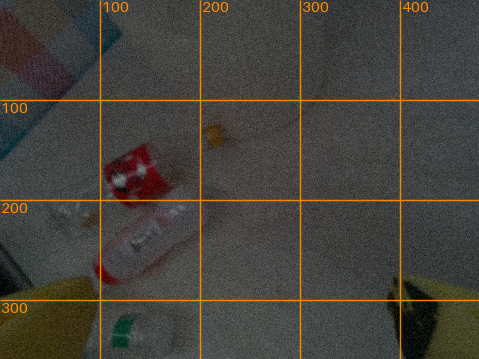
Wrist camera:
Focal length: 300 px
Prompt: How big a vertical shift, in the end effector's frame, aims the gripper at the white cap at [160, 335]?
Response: down by 19.1 centimetres

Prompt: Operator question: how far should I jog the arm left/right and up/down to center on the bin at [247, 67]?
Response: right by 0.9 centimetres and up by 4.3 centimetres

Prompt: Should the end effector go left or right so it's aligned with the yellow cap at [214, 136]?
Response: left

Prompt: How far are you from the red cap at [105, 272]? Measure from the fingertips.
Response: 29.3 centimetres

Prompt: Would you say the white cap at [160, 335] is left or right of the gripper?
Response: left

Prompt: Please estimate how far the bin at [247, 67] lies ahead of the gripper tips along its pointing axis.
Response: 26.0 centimetres

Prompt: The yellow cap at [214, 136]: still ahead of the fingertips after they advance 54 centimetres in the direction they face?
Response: no

